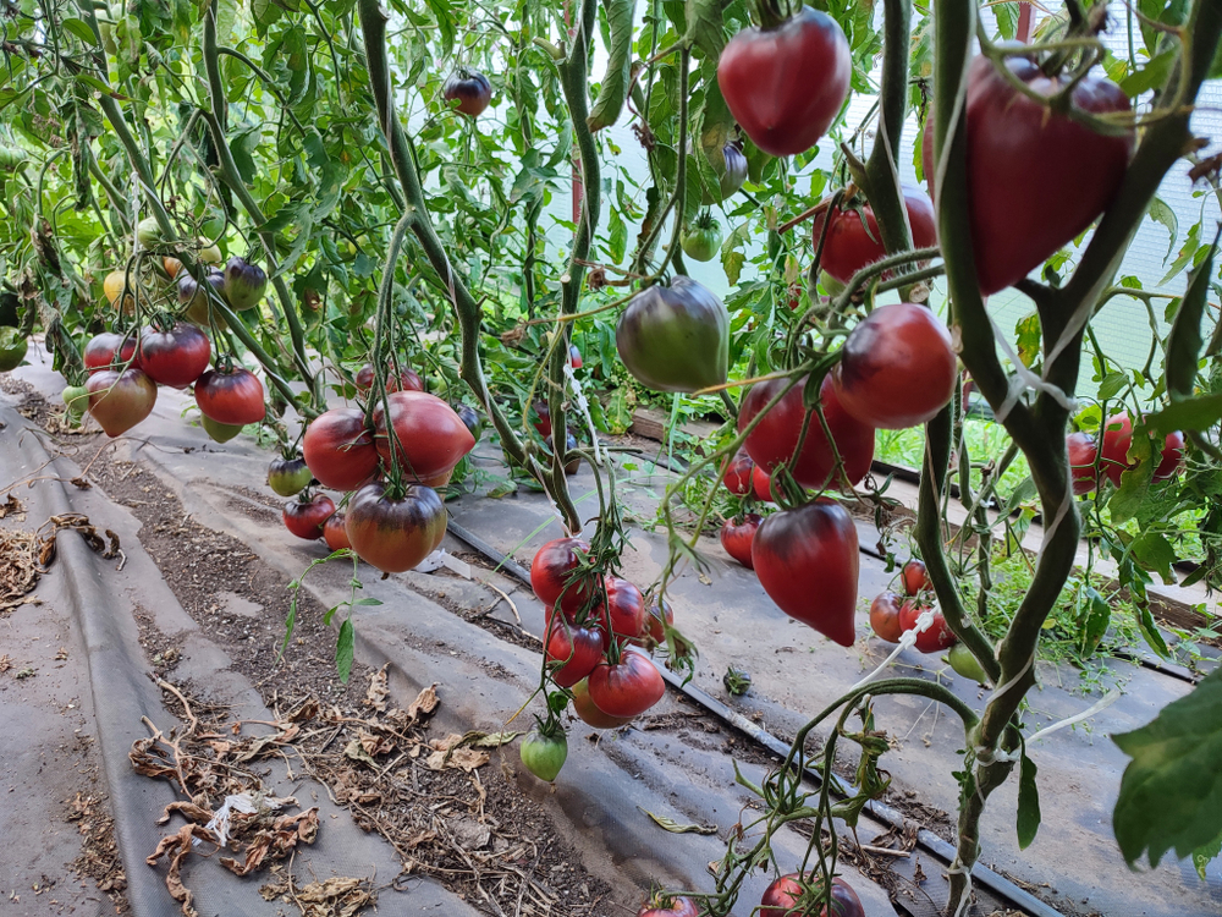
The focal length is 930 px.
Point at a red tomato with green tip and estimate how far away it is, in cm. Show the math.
Pixel: (812, 566)
Edges: (791, 510), (842, 646)
Span in pixels = √((842 - 791)² + (646 - 510)²) = 145 px
Real span ≈ 8.5 cm
Depth = focal length · real span / span in pixels = 930 · 8.5 / 145 = 54.5 cm
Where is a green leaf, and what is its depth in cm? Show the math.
Pixel: (1189, 329)
Edges: (1173, 399), (1220, 224)
Span in pixels = √((1220 - 1173)² + (399 - 224)²) = 181 px
Real span ≈ 8.5 cm
Depth = focal length · real span / span in pixels = 930 · 8.5 / 181 = 43.7 cm
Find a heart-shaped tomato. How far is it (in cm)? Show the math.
Pixel: (1035, 166)
Edges: (1006, 286), (1057, 78)
Span in pixels = √((1057 - 1006)² + (286 - 78)²) = 214 px
Real span ≈ 9.2 cm
Depth = focal length · real span / span in pixels = 930 · 9.2 / 214 = 40.0 cm
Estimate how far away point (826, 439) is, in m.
0.541
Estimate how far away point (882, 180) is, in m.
0.551
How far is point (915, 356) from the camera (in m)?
0.441
